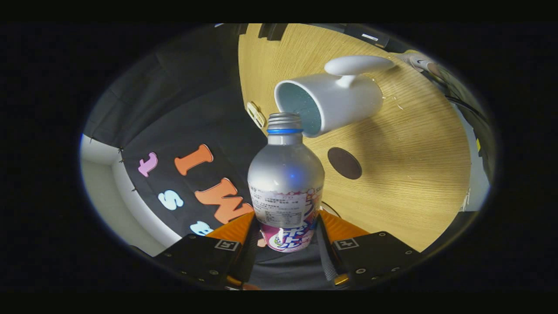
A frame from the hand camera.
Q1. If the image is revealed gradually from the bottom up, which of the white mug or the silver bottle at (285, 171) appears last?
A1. the white mug

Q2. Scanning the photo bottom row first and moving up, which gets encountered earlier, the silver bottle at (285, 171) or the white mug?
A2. the silver bottle

